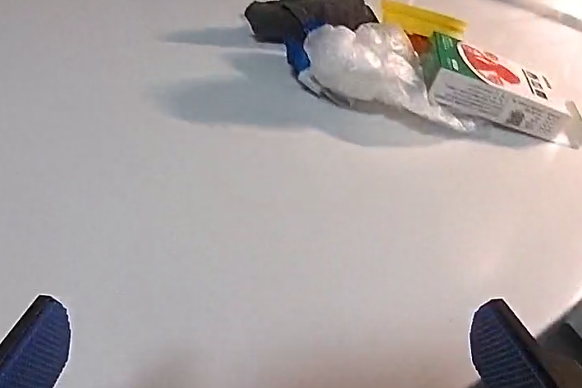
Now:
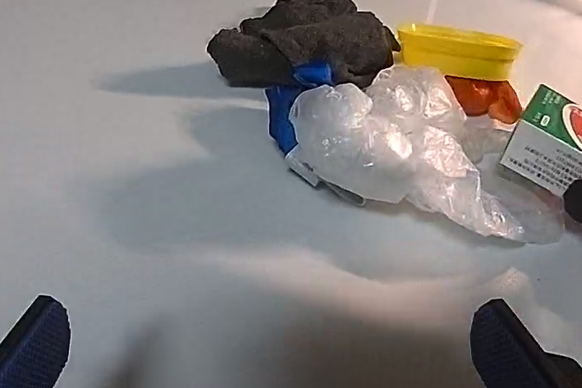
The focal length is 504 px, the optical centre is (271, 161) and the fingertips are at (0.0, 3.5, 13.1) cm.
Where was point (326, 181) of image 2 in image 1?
[326, 88]
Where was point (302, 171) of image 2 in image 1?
[310, 84]
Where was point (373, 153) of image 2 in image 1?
[356, 62]
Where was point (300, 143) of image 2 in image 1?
[311, 61]
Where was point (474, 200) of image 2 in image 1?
[422, 98]
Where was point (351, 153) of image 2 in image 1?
[342, 61]
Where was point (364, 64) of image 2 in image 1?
[353, 23]
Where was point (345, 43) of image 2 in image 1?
[338, 10]
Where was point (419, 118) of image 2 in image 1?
[386, 48]
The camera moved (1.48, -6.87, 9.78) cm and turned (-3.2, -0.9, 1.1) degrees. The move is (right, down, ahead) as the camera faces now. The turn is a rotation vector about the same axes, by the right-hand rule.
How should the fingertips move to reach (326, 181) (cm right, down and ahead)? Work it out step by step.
Same point in image 1: (326, 88)
Lens distortion: small
Corrected for the turn = (326, 88) rotated by (3.2, 0.9, -1.1) degrees = (333, 58)
Disparity in y = 58 - 181 = -123 px
Pixels from centre = 58 - 161 = -103 px
Depth = (focal length * move down - pixels from centre * move ahead) / disparity = (504 * (-6.87) - (-103) * 9.78) / (-123) = (-3462.48 - (-1007.34)) / (-123) = -2455.14 / (-123) = 20.0 cm
Right of the camera = (x - centre x) * depth / focal length = (326 - 271) * 20.0 / 504 = 2.2 cm
Down from the camera = (y - centre y) * depth / focal length = (181 - 161) * 20.0 / 504 = 0.8 cm
From the fingertips = (right, down, depth) - fingertips = (2.2, 0.8, 20.0) - (0.0, 3.5, 13.1) = (2.2, -2.7, 6.9) cm
Between the fingers? no
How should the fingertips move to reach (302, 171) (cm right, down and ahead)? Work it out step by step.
Same point in image 1: (310, 84)
Lens distortion: small
Corrected for the turn = (310, 84) rotated by (3.2, 0.9, -1.1) degrees = (317, 54)
Disparity in y = 54 - 171 = -117 px
Pixels from centre = 54 - 161 = -107 px
Depth = (focal length * move down - pixels from centre * move ahead) / disparity = (504 * (-6.87) - (-107) * 9.78) / (-117) = (-3462.48 - (-1046.46)) / (-117) = -2416.02 / (-117) = 20.6 cm
Right of the camera = (x - centre x) * depth / focal length = (302 - 271) * 20.6 / 504 = 1.3 cm
Down from the camera = (y - centre y) * depth / focal length = (171 - 161) * 20.6 / 504 = 0.4 cm
From the fingertips = (right, down, depth) - fingertips = (1.3, 0.4, 20.6) - (0.0, 3.5, 13.1) = (1.3, -3.1, 7.5) cm
Between the fingers? no
